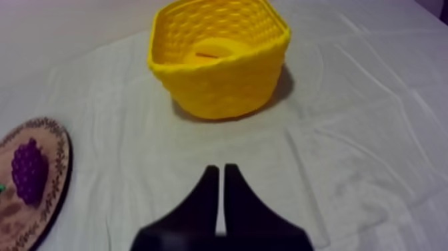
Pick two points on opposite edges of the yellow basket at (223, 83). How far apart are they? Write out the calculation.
Physical span ≈ 16.3 cm
Edge pixels: (148, 60), (283, 60)
Span in pixels = 283 − 148 = 135 px
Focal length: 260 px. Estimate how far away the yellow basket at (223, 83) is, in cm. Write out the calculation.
Distance = focal length × physical span / span in pixels = 260 × 16.3 / 135 = 31.4 cm
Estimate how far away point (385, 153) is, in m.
0.289
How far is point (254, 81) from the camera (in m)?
0.308
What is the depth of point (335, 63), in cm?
40.9
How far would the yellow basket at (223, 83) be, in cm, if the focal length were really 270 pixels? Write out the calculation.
Distance = focal length × physical span / span in pixels = 270 × 16.3 / 135 = 32.6 cm
